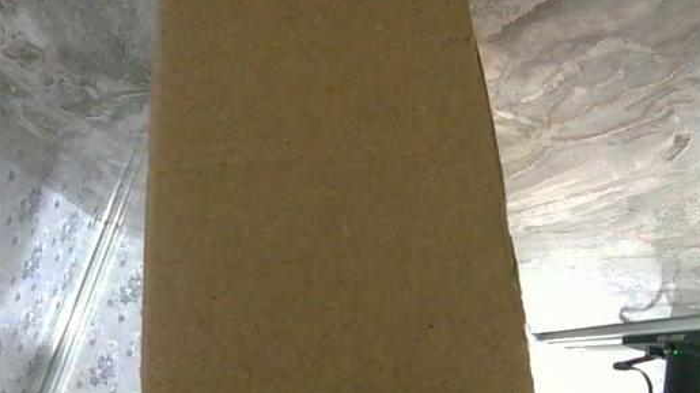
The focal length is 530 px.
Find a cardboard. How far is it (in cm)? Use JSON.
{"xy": [318, 170], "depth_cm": 7.5}
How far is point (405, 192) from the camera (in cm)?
7.4
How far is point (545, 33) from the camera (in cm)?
17.6
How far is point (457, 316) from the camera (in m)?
0.070
